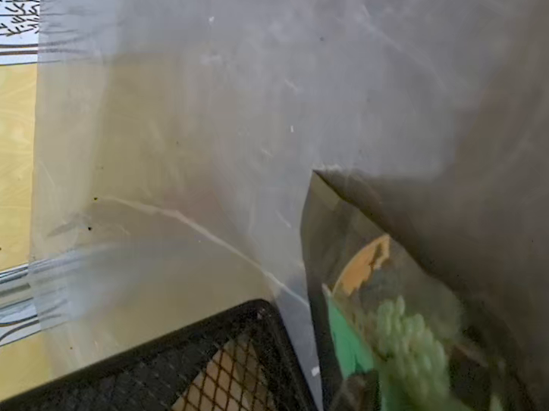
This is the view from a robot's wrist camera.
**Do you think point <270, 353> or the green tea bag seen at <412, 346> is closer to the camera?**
The green tea bag seen at <412, 346>.

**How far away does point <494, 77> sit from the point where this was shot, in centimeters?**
8cm.

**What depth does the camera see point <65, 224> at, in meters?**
0.54m.

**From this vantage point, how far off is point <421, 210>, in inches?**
4in.

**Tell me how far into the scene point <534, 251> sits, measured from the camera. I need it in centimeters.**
8cm.

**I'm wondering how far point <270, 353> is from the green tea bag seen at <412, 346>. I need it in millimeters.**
94mm.

